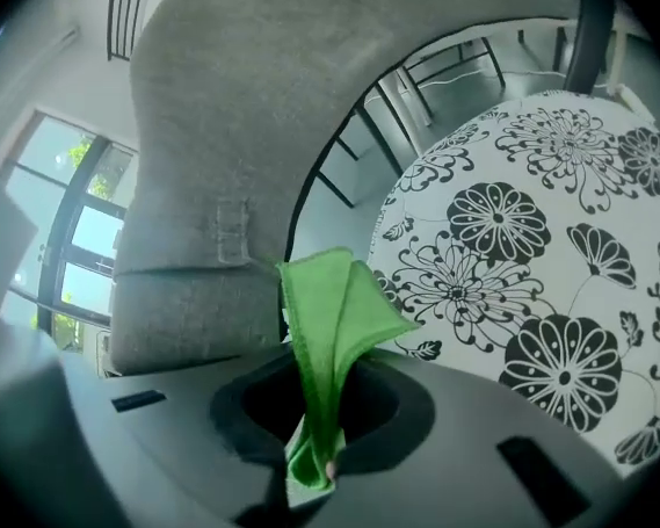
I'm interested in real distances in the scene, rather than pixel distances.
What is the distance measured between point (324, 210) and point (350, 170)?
0.291 metres

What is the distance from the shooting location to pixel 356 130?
100.0cm

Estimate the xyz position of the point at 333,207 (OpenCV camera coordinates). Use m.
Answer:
(0.020, -0.320, 0.955)

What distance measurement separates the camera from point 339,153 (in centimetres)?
105.5

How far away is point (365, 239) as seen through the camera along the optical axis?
79.2 centimetres

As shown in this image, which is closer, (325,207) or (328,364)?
(328,364)

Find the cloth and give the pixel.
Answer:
[332, 312]

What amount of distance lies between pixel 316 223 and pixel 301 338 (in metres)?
0.973

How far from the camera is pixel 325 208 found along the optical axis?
0.997m

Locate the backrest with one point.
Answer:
(222,137)

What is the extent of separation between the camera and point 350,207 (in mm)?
866

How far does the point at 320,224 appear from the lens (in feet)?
3.258

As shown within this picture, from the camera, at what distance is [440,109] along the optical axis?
0.604 m

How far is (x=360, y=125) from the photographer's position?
99.1 centimetres

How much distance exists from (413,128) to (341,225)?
0.634 metres

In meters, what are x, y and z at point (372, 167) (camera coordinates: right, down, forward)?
(0.230, -0.508, 0.842)

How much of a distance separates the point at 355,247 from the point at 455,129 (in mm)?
716
